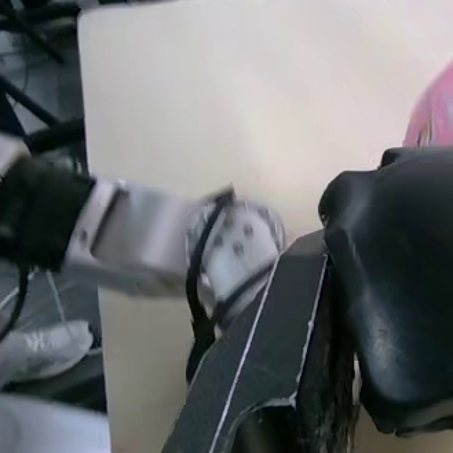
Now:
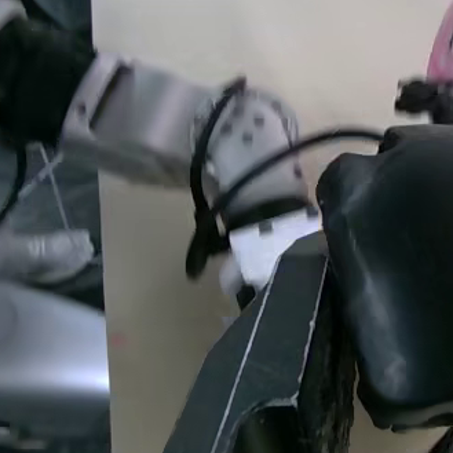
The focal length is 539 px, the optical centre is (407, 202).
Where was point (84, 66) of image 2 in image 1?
[84, 196]
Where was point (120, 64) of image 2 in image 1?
[117, 188]
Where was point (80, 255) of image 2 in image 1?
[78, 346]
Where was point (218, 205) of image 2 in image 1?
[215, 316]
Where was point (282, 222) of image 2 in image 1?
hidden
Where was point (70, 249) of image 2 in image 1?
[68, 341]
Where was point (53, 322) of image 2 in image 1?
[55, 433]
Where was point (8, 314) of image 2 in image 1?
[11, 429]
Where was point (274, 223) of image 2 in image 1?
hidden
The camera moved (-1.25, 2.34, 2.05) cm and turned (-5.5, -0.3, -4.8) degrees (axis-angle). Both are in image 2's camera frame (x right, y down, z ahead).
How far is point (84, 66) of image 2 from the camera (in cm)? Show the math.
Match in image 1: (84, 196)
Lens distortion: too large to triangulate
Depth by eye ≈ 26.5 cm
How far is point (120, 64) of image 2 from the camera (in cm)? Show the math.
Match in image 1: (117, 188)
Lens distortion: too large to triangulate
Depth by eye ≈ 27.6 cm
